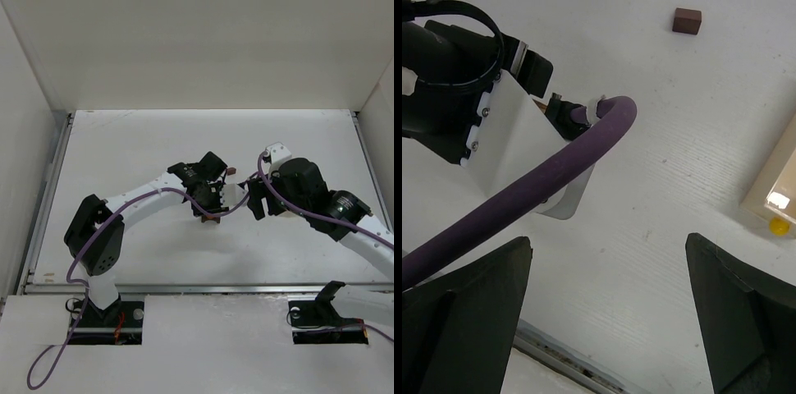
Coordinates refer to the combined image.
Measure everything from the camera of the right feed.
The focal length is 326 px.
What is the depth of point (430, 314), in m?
0.072
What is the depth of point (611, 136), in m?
0.084
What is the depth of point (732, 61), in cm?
36.6
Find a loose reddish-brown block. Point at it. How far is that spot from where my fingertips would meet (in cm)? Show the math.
Where the fingertips would meet: at (608, 241), depth ~ 14.9 cm
Loose reddish-brown block: at (688, 18), depth ~ 34.7 cm
Ahead = object depth - fingertip depth = 34.7 - 14.9 = 19.8 cm
Right of the fingertips ~ 7.9 cm
Down from the fingertips ~ -21.4 cm
Straight-line distance = sqrt(ahead**2 + right**2 + down**2) = sqrt(19.8**2 + 7.9**2 + (-21.4)**2) = 30.2 cm
